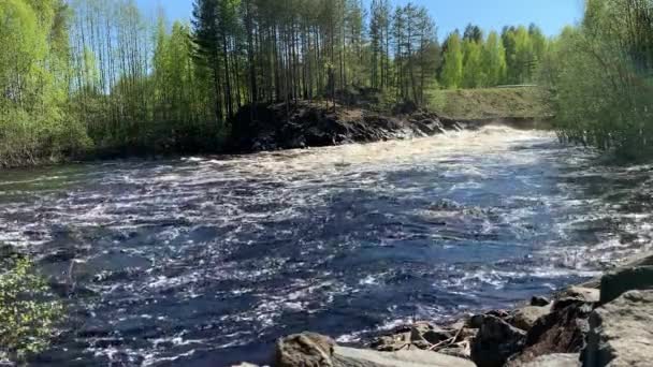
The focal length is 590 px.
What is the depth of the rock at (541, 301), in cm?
1131.2
